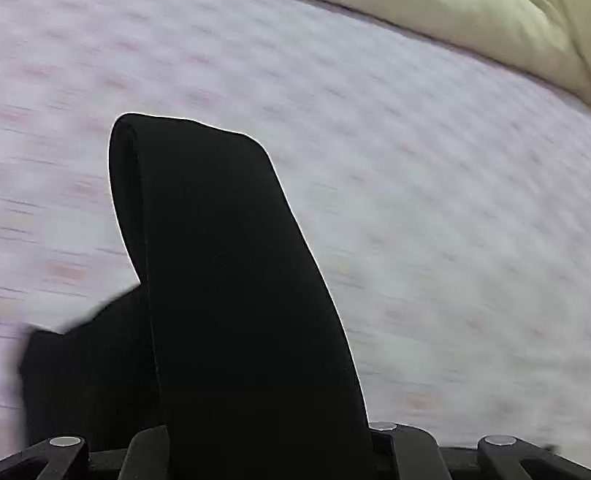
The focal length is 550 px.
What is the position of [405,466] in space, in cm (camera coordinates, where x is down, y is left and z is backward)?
(3.7, -1.8, -8.1)

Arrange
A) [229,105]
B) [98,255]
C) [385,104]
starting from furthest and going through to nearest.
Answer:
[385,104]
[229,105]
[98,255]

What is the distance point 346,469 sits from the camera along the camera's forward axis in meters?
0.087

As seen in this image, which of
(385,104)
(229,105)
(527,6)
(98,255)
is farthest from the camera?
(527,6)

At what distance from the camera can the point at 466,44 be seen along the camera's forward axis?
2.935 ft

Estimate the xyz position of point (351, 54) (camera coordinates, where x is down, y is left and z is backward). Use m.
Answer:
(-0.254, -0.077, -0.708)

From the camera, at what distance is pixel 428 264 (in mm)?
477

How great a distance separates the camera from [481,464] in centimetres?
8.4

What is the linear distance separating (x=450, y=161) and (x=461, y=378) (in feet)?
0.972

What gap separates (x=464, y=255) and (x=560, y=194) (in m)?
0.277

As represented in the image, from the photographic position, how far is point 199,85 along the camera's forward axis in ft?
1.747

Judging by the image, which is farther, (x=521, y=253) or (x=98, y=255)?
(x=521, y=253)

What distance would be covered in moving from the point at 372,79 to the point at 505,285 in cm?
32.8

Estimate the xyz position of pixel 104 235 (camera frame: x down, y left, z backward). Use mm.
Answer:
(-4, 135, -366)

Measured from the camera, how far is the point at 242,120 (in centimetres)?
51.8

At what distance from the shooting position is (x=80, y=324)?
1.009 feet

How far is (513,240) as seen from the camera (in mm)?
557

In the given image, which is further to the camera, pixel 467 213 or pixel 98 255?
pixel 467 213

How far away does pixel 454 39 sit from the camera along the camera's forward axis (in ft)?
2.906

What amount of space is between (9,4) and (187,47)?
0.734ft

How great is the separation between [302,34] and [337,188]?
30.7 centimetres

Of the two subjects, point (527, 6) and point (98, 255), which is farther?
point (527, 6)

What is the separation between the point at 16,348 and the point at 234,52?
43.5cm
